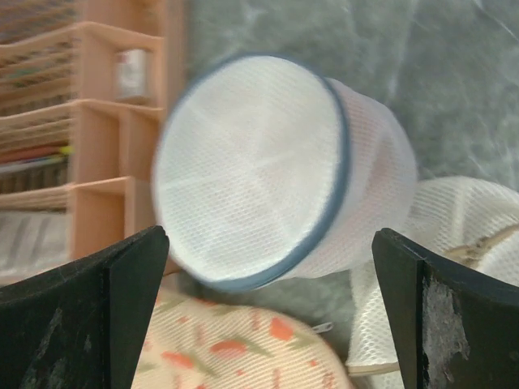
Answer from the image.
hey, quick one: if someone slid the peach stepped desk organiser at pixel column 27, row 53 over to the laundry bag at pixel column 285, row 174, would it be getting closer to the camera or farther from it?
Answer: Closer.
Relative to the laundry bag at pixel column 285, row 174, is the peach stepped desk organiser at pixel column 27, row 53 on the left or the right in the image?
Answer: Left.
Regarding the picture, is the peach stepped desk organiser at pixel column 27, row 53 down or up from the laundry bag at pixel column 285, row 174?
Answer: Up.
